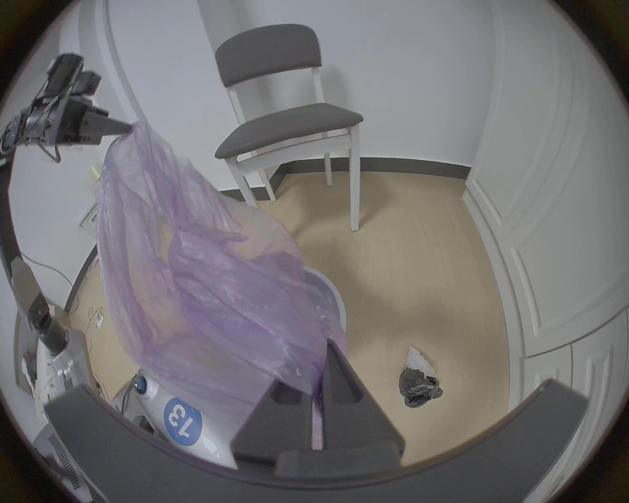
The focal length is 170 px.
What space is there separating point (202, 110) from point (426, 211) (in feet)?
3.723

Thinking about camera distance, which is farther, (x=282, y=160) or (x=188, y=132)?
(x=188, y=132)

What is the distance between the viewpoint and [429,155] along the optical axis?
0.765m

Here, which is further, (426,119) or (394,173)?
(394,173)

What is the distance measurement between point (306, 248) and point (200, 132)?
2.577 ft

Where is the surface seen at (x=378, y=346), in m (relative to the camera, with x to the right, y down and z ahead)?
(0.185, 0.272, 0.431)

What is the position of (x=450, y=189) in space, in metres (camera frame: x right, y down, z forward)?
(0.768, -0.350, 0.760)

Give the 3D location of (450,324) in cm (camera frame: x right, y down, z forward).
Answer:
(42.7, 22.7, 41.5)

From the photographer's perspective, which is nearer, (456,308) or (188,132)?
(456,308)

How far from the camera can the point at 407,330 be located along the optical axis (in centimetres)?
43.9

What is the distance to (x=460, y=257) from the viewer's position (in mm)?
531

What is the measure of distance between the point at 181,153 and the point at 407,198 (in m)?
1.274

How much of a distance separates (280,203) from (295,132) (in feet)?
1.865

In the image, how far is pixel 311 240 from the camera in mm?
703

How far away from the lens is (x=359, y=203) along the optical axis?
789 mm

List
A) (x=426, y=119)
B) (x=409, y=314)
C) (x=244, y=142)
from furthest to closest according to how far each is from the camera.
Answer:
(x=426, y=119), (x=409, y=314), (x=244, y=142)

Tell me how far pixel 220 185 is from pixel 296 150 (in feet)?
2.397

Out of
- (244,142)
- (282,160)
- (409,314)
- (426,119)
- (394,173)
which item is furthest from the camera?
(394,173)

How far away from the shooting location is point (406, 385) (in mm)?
267

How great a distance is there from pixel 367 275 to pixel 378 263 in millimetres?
66

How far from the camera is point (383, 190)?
0.826 meters

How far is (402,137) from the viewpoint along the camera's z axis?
740mm

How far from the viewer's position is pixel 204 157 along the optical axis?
749 millimetres
